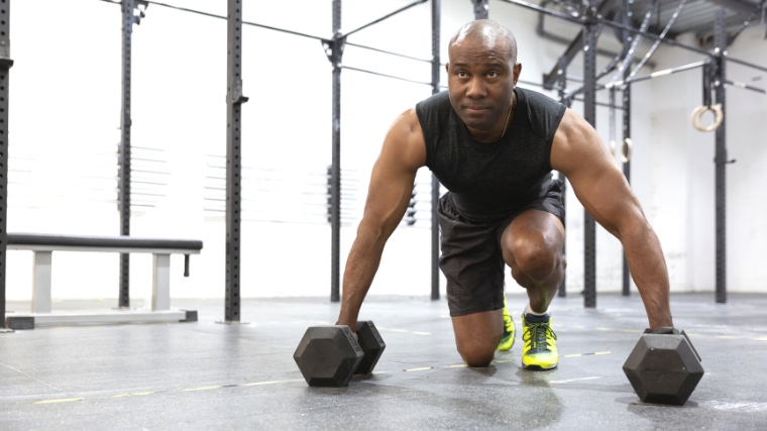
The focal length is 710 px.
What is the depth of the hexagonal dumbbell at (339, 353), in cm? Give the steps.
Endpoints: (293, 353), (382, 353)
Physical size ≈ 21.8 cm
Apparent size = 382 − 293 = 89 px
Distance = focal length × physical size / apparent size = 710 × 21.8 / 89 = 173.9 cm
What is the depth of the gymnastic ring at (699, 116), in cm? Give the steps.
Endpoints: (690, 117), (723, 117)
Physical size ≈ 33.4 cm
Apparent size = 723 − 690 = 33 px
Distance = focal length × physical size / apparent size = 710 × 33.4 / 33 = 718.6 cm
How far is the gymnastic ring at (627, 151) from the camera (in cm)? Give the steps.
Endpoints: (628, 137), (625, 163)
Physical size ≈ 28.2 cm
Apparent size = √((628 − 625)² + (163 − 137)²) = 26 px
Distance = focal length × physical size / apparent size = 710 × 28.2 / 26 = 770.1 cm
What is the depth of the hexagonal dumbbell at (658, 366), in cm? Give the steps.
Endpoints: (622, 367), (703, 368)
Physical size ≈ 17.4 cm
Apparent size = √((703 − 622)² + (368 − 367)²) = 81 px
Distance = focal length × physical size / apparent size = 710 × 17.4 / 81 = 152.5 cm
